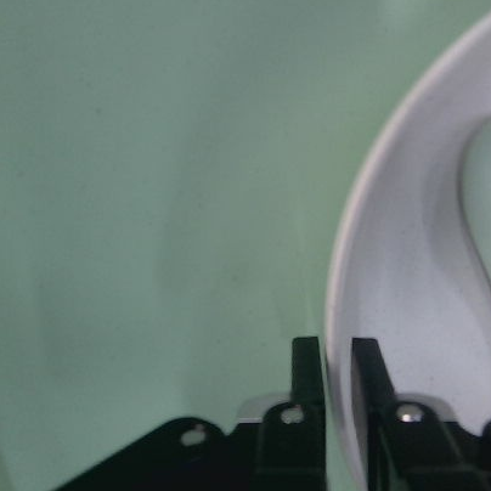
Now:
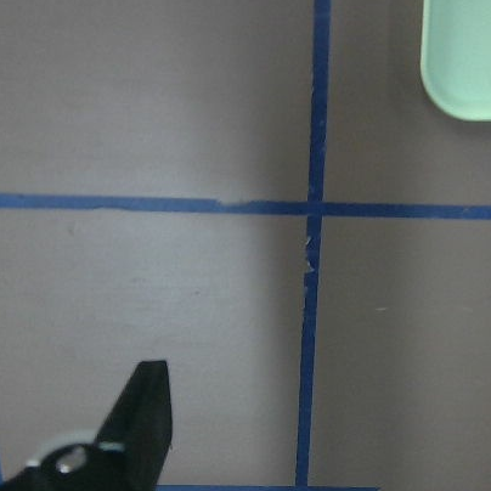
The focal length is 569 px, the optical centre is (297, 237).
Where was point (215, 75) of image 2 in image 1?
out of view
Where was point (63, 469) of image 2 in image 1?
on the gripper
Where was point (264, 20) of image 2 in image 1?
out of view
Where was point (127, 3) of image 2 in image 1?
out of view
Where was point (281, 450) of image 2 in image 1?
out of view
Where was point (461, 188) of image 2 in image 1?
out of view
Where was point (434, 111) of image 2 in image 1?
out of view
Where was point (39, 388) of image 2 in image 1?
out of view
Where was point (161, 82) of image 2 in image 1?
out of view
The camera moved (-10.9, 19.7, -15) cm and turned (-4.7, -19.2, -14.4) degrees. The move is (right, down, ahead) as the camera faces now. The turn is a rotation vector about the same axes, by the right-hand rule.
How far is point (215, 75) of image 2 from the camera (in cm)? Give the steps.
In image 1: out of view, so can't triangulate
Depth by eye ≈ 34.3 cm
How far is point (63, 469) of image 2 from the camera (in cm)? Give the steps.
In image 1: it moves with the camera, so can't triangulate
Depth by eye ≈ 9.5 cm
